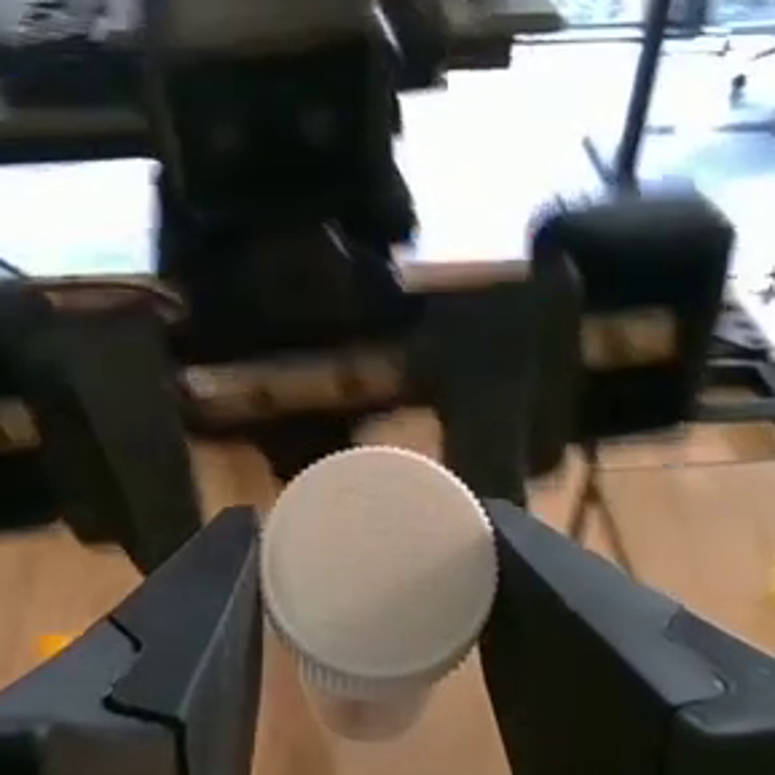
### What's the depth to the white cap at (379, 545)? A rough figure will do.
90mm or so.

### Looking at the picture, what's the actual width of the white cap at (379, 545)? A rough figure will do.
Roughly 24mm.

